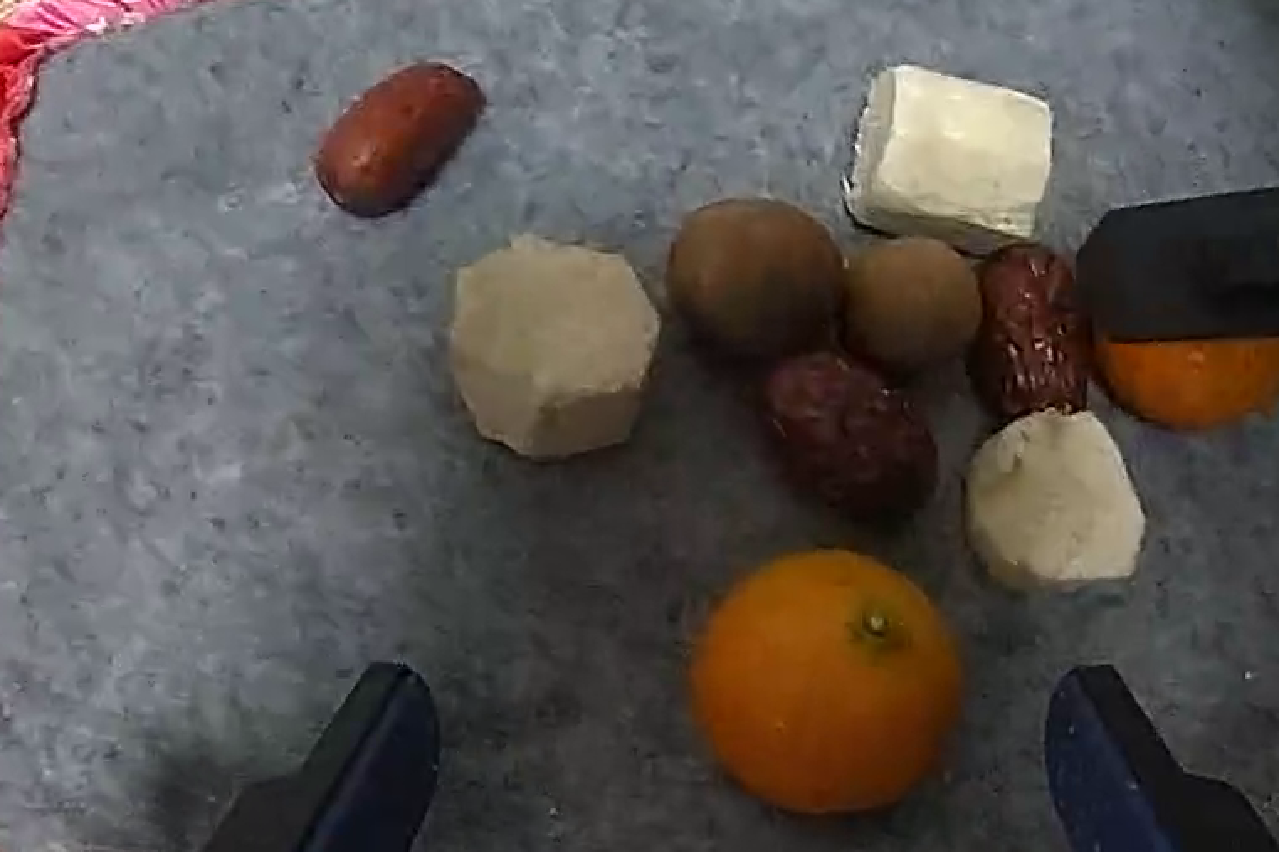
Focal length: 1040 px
Q: Turn the photo upside down with a half-turn. Is the orange @ [822, 676] then to the left or right of the pale rounded chunk @ [1056, 516]?
Options: right | left
A: right
Q: Would pushing the orange @ [822, 676] toward the pale rounded chunk @ [1056, 516] send it rightward in this image?
Options: no | yes
A: yes
Q: If a level laser beam moves downward across the image from its top, which of the pale white chunk @ [953, 160] or the orange @ [822, 676] does it cross first?
Options: the orange | the pale white chunk
A: the pale white chunk
Q: Which side edge of the image is the pale white chunk @ [953, 160] not close to, right or left?
Options: left | right
A: left
